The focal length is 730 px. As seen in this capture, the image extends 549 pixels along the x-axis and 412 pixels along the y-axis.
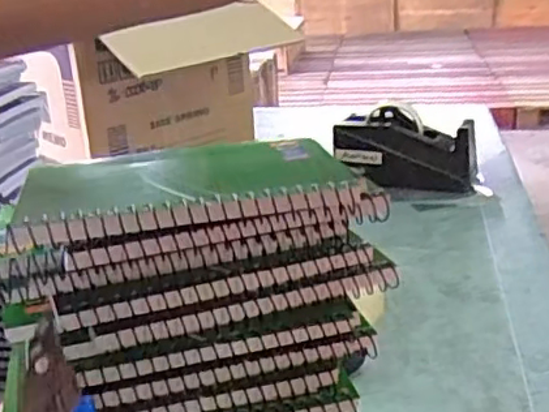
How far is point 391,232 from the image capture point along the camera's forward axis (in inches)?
36.90

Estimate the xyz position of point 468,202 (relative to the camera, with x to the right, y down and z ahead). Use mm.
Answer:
(272, -5, 1032)

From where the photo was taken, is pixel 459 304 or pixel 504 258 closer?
pixel 459 304

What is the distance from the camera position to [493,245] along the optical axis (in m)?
0.90

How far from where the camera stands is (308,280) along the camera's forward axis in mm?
298

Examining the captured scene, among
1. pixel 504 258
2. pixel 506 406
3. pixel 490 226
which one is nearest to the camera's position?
pixel 506 406

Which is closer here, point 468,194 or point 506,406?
point 506,406

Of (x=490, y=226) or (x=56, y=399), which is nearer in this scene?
(x=56, y=399)

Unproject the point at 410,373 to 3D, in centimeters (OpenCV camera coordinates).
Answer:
(12.0, 14.8, 64.8)

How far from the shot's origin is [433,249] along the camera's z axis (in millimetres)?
902

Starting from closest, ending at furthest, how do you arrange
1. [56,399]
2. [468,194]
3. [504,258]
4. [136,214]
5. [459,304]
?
[56,399] < [136,214] < [459,304] < [504,258] < [468,194]

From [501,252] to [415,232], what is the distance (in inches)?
4.44

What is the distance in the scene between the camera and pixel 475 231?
939 millimetres

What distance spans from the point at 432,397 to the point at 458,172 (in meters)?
0.54

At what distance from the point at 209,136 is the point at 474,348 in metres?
0.53

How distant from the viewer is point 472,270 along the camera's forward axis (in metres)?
0.84

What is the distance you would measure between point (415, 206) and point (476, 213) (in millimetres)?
82

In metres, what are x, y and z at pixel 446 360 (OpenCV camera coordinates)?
(0.156, 0.140, 0.666)

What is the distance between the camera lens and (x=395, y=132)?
1.10 metres

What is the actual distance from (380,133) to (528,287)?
38.3cm

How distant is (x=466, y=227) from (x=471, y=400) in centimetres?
37.8

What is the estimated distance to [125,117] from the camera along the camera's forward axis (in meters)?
0.93

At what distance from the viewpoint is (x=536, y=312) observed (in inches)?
29.31
